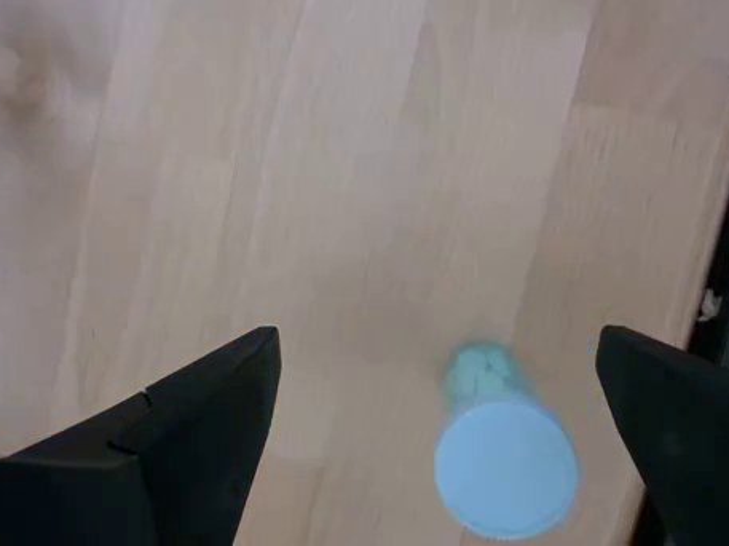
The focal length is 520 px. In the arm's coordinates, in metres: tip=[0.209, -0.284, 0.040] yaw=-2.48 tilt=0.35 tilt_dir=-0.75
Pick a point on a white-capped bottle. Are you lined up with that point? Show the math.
White-capped bottle: at (503, 451)
Spot straight below the gripper: (430, 325)
Gap right in the image ~ 0.012 m
Gap up in the image ~ -0.016 m
Image right, in the arm's axes = (cos(yaw), sin(yaw)) = (cos(-2.48), sin(-2.48)) = (-0.789, -0.614)
Image up, in the arm's axes = (-sin(yaw), cos(yaw)) = (0.614, -0.789)
Move = gap right * image right + gap up * image up = 0.012 * (-0.789, -0.614) + (-0.016) * (0.614, -0.789) = (-0.019, 0.005) m
New position = tip + move = (0.209, -0.284) + (-0.019, 0.005) = (0.190, -0.279) m
Length of the move = sqrt((-0.019)**2 + 0.005**2) = 0.01965 m
Lined up (within 0.02 m)? 0.01965 < 0.02, so yes
